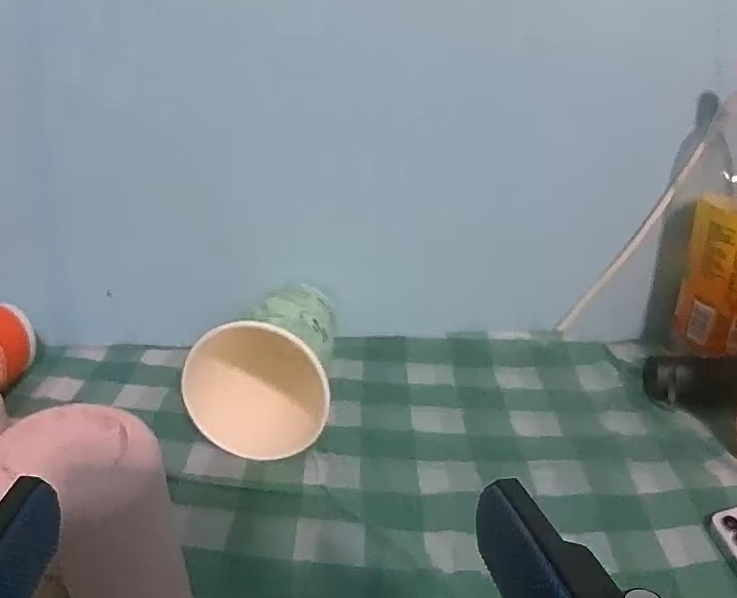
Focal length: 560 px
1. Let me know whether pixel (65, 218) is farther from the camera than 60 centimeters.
No.
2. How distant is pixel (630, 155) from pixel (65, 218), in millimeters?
Around 460 millimeters.
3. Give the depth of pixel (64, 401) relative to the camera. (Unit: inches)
Around 14.0 inches.
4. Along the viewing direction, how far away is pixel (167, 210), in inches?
Around 15.8 inches.
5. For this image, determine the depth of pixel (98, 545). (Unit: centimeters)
Around 15.5 centimeters.
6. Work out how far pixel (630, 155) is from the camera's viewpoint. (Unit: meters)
Around 0.426 meters.
